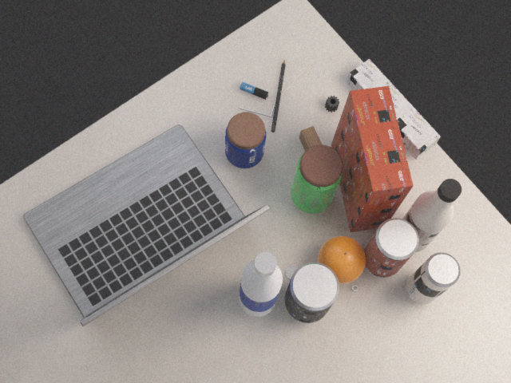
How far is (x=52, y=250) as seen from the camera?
4.209 ft

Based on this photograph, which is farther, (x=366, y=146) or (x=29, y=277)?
(x=29, y=277)

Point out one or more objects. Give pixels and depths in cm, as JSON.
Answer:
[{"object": "block", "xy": [309, 138], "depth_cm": 134.8}]

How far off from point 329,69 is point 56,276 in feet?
1.949

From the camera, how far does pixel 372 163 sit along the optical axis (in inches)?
45.24

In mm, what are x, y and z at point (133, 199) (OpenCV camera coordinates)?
(-201, 14, 1318)

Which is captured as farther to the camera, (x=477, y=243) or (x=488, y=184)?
(x=488, y=184)

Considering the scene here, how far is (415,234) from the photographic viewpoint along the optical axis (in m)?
1.204

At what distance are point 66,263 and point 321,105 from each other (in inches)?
20.19

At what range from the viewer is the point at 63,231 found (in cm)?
129.4

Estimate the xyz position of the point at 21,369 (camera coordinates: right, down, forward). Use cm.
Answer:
(-36.2, 27.6, 123.0)

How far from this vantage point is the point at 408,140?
4.451ft

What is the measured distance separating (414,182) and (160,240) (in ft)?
1.452

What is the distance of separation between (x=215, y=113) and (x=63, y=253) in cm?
35.2

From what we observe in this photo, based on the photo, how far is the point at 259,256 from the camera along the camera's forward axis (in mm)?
1069

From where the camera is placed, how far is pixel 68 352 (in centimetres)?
124.2

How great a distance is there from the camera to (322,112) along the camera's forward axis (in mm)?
1400

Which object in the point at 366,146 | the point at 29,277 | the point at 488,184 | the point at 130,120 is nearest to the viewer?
the point at 366,146
